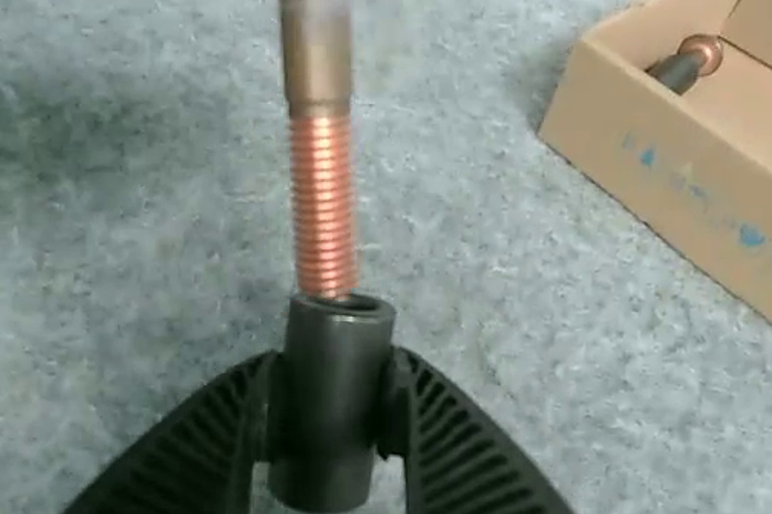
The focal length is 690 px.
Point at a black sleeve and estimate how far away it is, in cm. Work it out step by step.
Position in the image: (331, 393)
Endpoints: (269, 392), (378, 411)
Size in the image = sqrt((378 - 269)**2 + (411 - 392)**2) = 111 px
Physical size ~ 1.9 cm
Distance = focal length * physical size / size in the image = 690 * 1.9 / 111 = 11.8 cm
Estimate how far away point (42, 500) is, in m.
0.171
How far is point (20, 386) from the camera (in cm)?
18.8
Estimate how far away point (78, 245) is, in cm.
21.9
